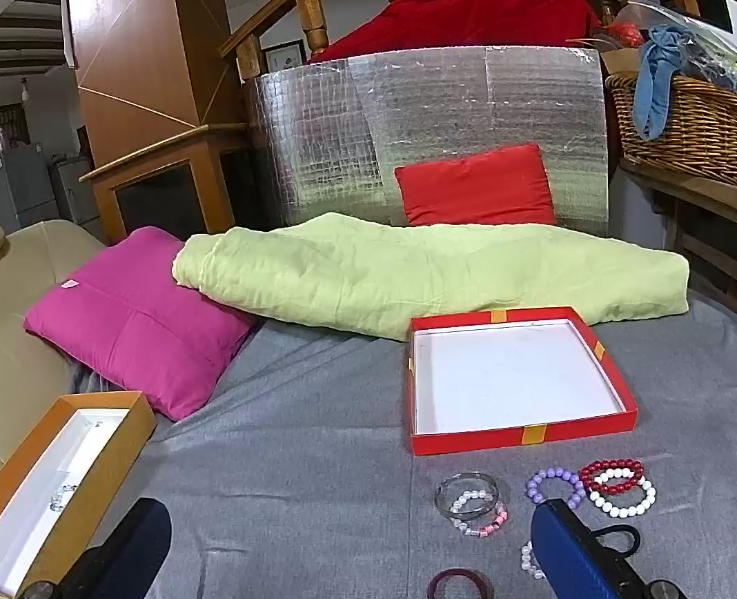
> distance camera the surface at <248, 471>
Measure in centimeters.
~44.2 centimeters
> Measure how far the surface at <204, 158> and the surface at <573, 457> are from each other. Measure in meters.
~1.022 meters
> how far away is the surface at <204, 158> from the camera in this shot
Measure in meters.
~0.991 meters
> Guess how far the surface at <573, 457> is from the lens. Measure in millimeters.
~386 millimeters
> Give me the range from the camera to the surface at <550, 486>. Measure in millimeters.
~356 millimeters
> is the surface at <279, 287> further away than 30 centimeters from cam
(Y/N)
Y
